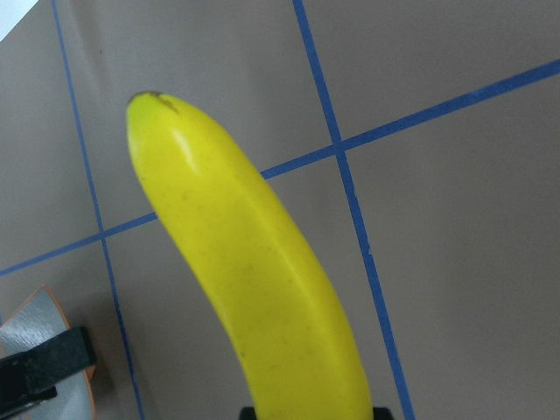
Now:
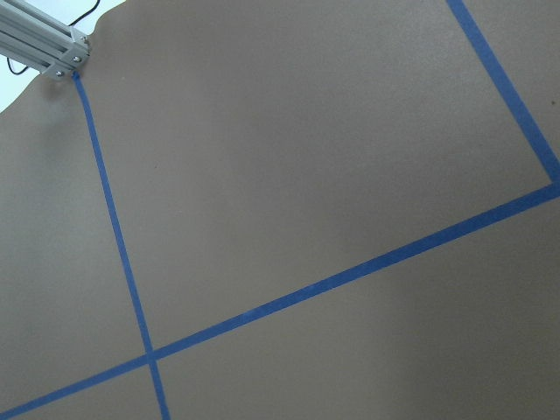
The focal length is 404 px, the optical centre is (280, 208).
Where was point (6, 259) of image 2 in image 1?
[159, 55]
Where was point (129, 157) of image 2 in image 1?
out of view
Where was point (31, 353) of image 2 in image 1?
hidden
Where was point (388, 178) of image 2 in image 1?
out of view
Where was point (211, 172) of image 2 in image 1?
out of view
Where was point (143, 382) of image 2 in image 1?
[331, 163]
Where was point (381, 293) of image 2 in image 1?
out of view
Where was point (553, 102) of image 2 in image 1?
out of view
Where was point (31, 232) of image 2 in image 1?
[186, 20]
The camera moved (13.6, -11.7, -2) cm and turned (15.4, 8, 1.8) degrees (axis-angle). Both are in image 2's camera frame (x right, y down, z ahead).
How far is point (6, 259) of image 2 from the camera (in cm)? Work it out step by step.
In image 1: (159, 55)
Lens distortion: small
Without the rotation = (159, 55) rotated by (-15.4, -8, -1.8) degrees = (101, 170)
Disparity in x = 101 - 6 = 95 px
Pixels from centre = 101 - 280 = -179 px
Depth = (focal length * move right - pixels from centre * move ahead) / disparity = (404 * 13.6 - (-179) * (-2)) / 95 = (5494.4 - 358) / 95 = 5136.4 / 95 = 54.1 cm
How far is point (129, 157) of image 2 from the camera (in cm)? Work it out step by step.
In image 1: out of view, so can't triangulate
Depth by eye ~ 46.0 cm
